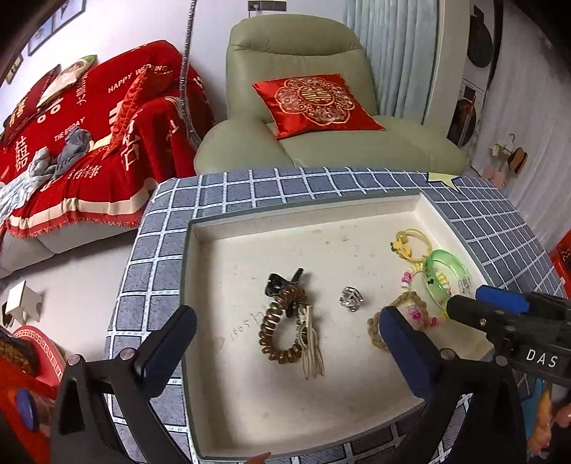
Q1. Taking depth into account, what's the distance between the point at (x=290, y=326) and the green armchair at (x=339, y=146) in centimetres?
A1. 58.8 centimeters

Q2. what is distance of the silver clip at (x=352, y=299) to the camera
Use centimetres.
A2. 17.1 centimeters

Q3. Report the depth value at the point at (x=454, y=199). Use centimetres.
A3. 30.6 centimeters

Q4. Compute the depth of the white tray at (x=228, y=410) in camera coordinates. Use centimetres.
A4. 12.3 centimeters

